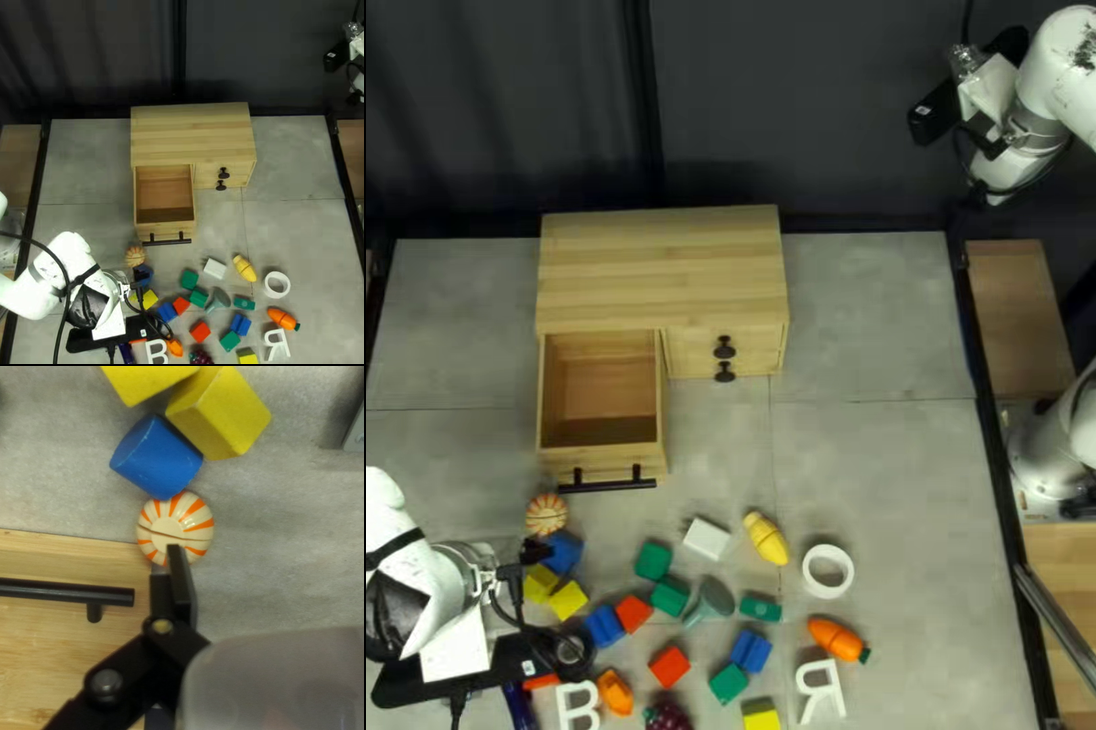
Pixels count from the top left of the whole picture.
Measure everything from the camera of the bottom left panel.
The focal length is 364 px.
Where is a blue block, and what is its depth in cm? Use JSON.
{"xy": [156, 456], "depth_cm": 20.7}
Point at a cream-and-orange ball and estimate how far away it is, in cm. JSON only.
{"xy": [184, 519], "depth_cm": 23.7}
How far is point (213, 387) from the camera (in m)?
0.173
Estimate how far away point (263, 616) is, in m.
0.396
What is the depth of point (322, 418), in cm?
21.5
